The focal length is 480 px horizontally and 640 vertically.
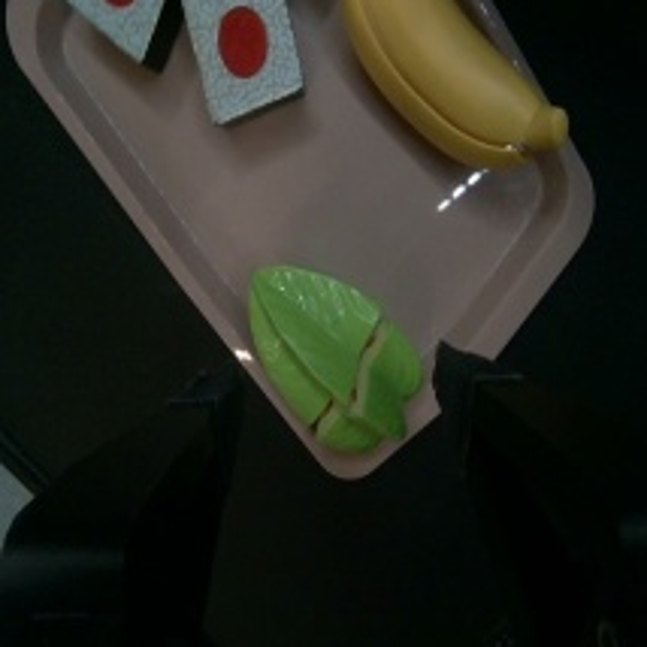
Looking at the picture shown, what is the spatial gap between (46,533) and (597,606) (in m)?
0.087

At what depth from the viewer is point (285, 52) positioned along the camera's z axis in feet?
0.630

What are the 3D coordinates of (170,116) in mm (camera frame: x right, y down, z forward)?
(-71, -72, 219)

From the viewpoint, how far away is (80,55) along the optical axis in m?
0.218

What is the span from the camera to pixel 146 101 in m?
0.219

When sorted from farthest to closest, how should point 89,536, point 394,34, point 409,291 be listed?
point 409,291, point 394,34, point 89,536

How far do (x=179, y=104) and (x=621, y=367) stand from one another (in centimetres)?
23.6

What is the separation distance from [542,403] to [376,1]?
0.127m

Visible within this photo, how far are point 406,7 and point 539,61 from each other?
7.5 cm

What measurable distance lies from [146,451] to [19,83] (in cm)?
20.5

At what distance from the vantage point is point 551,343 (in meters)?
0.238

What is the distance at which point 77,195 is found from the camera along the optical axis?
23.4 cm

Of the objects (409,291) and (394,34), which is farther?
(409,291)

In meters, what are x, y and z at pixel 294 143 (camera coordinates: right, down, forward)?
(-0.013, -0.061, 0.216)

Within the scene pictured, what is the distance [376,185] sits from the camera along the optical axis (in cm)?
21.6

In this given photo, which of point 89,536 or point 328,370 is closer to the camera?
point 89,536

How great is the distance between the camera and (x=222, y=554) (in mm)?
276

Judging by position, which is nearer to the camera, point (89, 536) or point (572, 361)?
point (89, 536)

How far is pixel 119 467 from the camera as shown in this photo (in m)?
0.086

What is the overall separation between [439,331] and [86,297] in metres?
0.181

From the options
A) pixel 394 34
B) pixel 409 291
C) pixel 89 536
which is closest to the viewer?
pixel 89 536

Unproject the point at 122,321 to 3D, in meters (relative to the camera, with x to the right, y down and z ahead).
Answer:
(-0.104, -0.001, 0.244)

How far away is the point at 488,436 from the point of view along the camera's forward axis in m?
0.113
